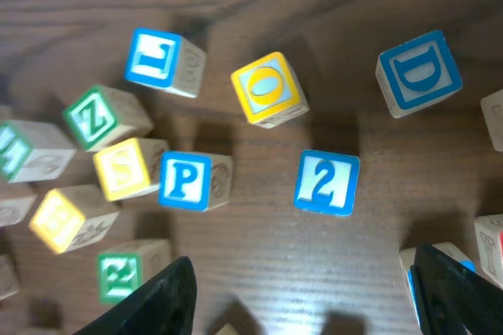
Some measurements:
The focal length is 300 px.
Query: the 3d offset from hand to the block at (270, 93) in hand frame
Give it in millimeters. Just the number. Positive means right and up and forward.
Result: (-13, 41, 85)
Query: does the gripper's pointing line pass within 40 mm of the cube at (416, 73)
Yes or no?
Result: No
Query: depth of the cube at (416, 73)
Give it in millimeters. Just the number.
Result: 141
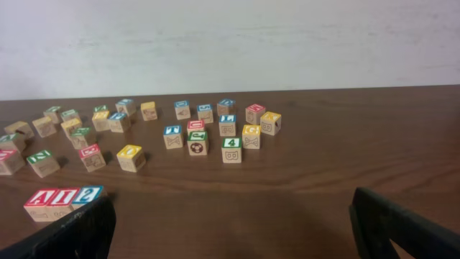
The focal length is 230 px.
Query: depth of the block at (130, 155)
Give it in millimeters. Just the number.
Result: 360
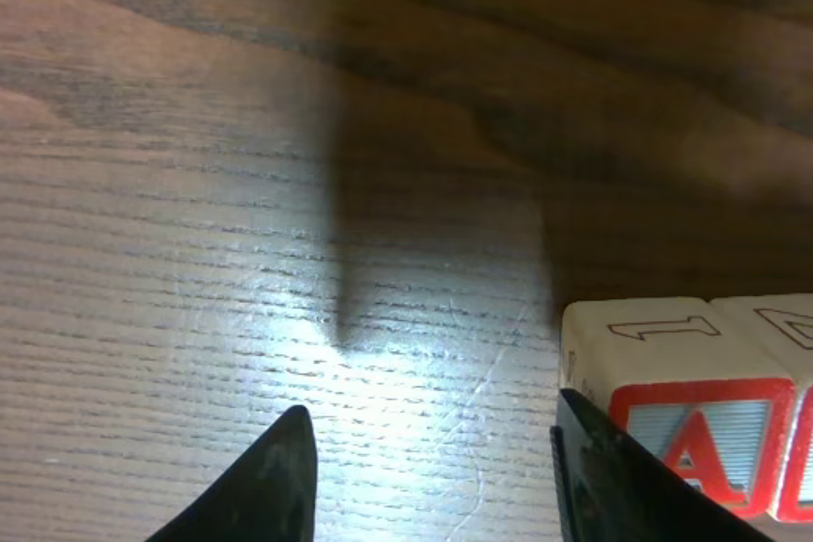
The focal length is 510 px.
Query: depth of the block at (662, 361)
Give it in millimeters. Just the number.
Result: 86
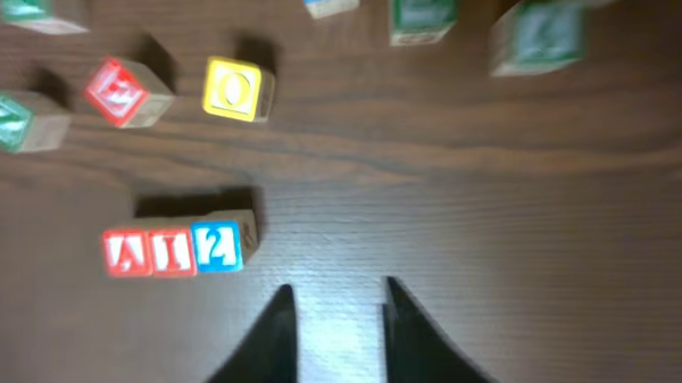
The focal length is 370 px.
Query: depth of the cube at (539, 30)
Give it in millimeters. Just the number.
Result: 181
